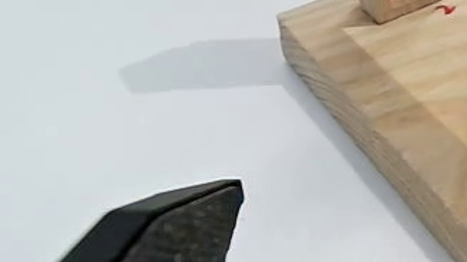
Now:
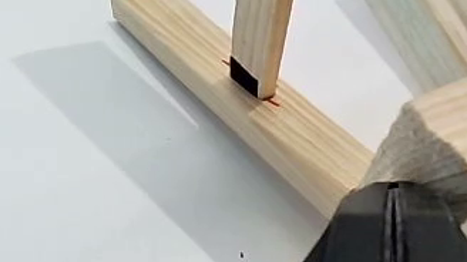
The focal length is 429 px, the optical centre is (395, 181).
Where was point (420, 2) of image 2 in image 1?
moved
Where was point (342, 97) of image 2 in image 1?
out of view
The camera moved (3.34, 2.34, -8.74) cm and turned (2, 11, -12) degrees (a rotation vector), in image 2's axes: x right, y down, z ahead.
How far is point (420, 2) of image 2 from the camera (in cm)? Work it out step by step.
In image 1: it moved, so can't triangulate
Estimated depth ≈ 11.3 cm
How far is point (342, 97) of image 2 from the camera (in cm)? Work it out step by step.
In image 1: out of view, so can't triangulate
Estimated depth ≈ 28.6 cm
